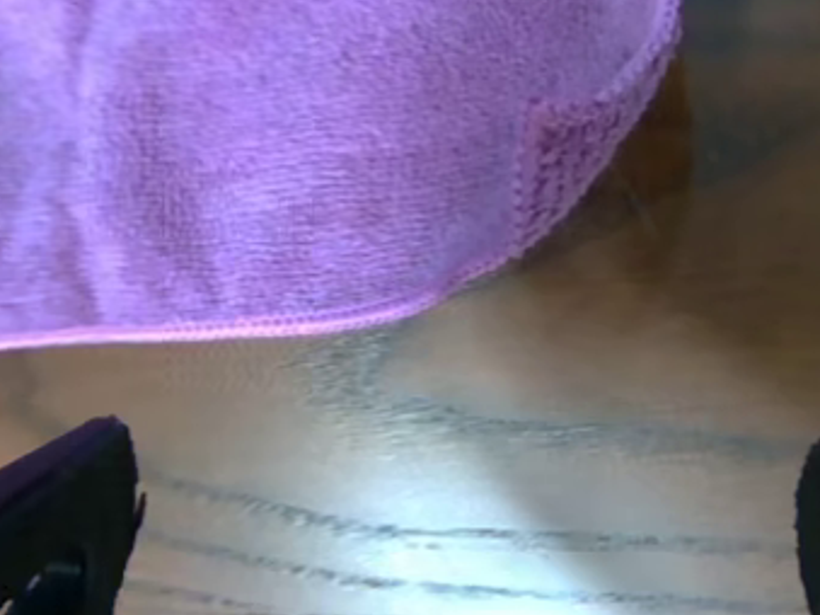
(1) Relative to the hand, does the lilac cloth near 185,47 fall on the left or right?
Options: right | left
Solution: left
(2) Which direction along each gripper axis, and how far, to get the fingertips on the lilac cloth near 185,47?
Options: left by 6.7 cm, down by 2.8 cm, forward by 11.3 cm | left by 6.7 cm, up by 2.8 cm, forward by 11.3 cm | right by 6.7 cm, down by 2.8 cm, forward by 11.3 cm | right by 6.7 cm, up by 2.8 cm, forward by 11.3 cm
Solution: left by 6.7 cm, up by 2.8 cm, forward by 11.3 cm
